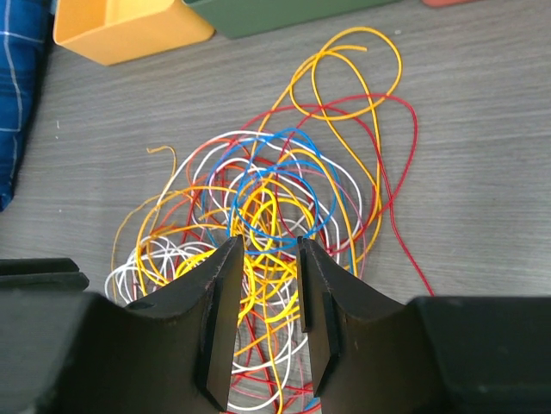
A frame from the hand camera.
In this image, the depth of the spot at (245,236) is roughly 0.285 m.
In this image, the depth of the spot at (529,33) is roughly 0.215 m.
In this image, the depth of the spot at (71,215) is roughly 0.423 m.
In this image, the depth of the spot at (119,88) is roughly 0.400 m.
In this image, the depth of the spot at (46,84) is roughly 0.475 m.
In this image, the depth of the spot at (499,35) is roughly 0.222 m.
